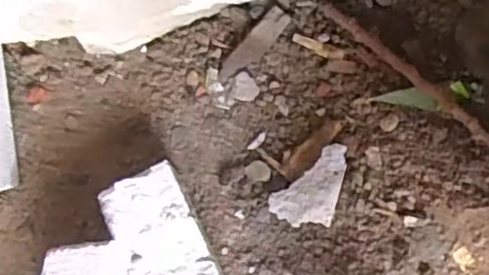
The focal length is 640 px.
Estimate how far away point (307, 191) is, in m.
0.634
